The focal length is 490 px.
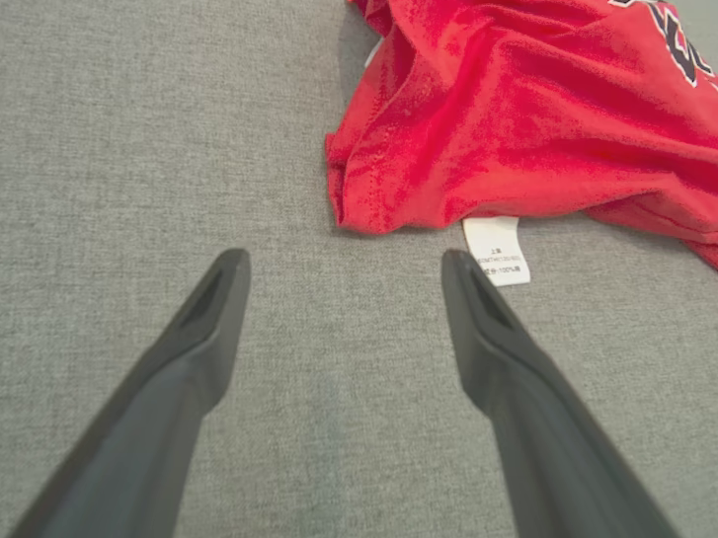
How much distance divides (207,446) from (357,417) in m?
0.050

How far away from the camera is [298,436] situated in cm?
16.0

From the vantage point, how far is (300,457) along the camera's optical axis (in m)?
0.159

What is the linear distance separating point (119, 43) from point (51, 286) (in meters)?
0.107

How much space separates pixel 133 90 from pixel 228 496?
15.2 centimetres

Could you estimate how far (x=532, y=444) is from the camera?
7.0 cm

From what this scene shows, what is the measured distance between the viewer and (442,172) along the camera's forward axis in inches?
7.57

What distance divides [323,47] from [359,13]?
0.038 m

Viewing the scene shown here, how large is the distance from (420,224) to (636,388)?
119mm

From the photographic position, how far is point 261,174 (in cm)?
18.5

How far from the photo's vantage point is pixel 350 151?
18.5 cm

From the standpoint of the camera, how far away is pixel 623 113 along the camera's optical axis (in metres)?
0.217

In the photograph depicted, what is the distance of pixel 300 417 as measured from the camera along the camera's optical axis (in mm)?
162

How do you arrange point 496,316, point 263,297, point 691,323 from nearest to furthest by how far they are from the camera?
point 496,316, point 263,297, point 691,323

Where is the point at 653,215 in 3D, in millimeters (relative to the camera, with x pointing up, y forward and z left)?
(24, 224, -134)

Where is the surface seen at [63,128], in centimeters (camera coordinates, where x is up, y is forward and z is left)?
(5.1, 16.5, 10.7)

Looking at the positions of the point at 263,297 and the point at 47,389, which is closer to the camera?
the point at 47,389

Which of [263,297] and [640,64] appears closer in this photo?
[263,297]

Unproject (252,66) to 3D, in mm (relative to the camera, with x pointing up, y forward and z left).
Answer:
(89, 204, 47)

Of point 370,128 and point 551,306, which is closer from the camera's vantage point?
point 370,128

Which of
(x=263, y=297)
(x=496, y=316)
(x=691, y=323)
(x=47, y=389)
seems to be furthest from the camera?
(x=691, y=323)

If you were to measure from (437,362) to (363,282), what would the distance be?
40 millimetres

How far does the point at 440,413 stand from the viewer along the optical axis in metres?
0.180
